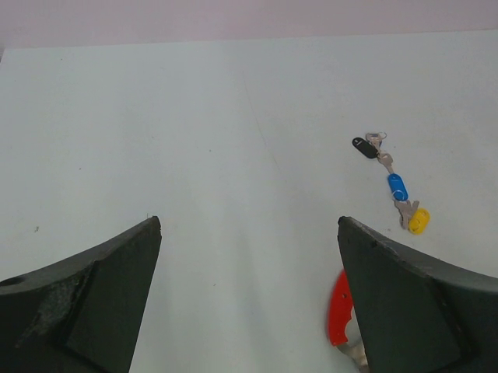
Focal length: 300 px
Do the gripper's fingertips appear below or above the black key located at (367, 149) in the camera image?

below

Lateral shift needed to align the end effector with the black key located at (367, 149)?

19.4 cm to the right

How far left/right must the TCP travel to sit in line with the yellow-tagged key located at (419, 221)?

24.3 cm to the right

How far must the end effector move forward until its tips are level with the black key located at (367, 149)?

28.6 cm

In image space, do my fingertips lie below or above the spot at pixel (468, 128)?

below

